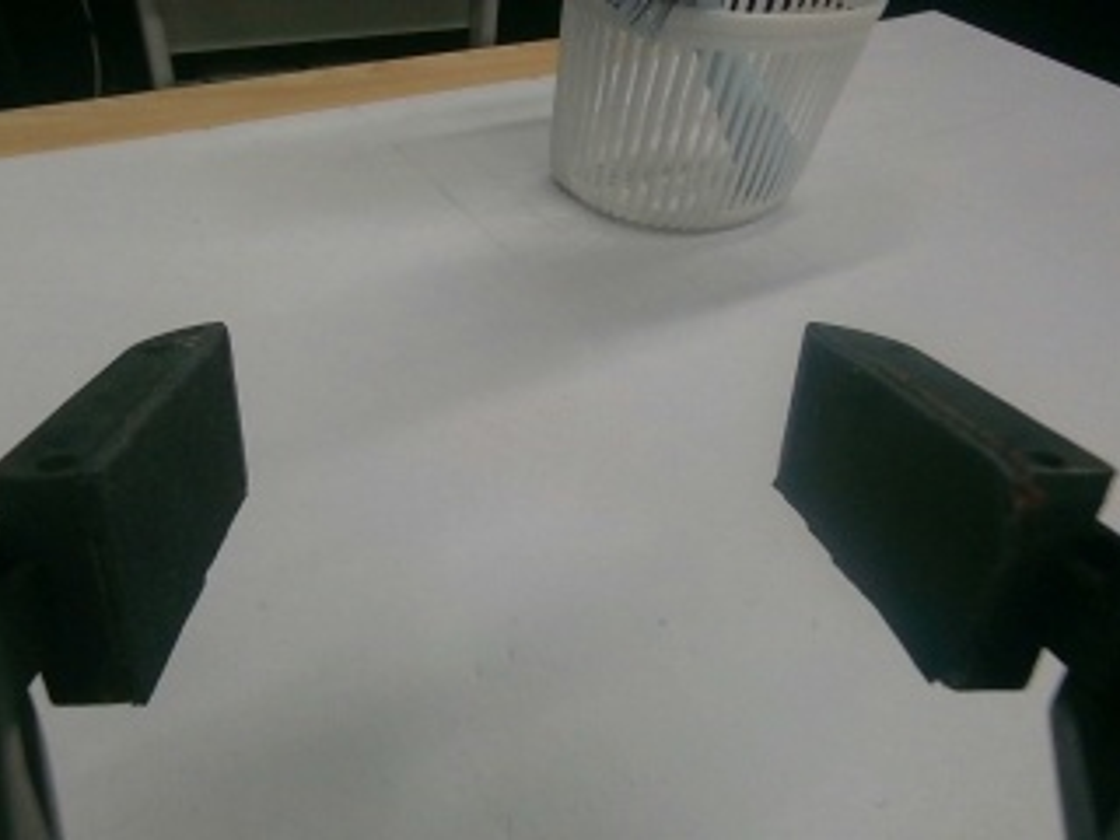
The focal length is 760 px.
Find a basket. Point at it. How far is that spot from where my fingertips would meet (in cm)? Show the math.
Where the fingertips would meet: at (510, 387), depth ≈ 10.8 cm
Basket: at (694, 96), depth ≈ 29.6 cm
Ahead = object depth − fingertip depth = 29.6 − 10.8 = 18.8 cm
Right of the fingertips ≈ 8.0 cm
Down from the fingertips ≈ -12.2 cm
Distance = √(ahead² + right² + down²) = √(18.8² + 8.0² + (-12.2)²) = 23.8 cm
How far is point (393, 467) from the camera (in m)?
0.231
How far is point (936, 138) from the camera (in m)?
0.457
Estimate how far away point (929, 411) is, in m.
0.082
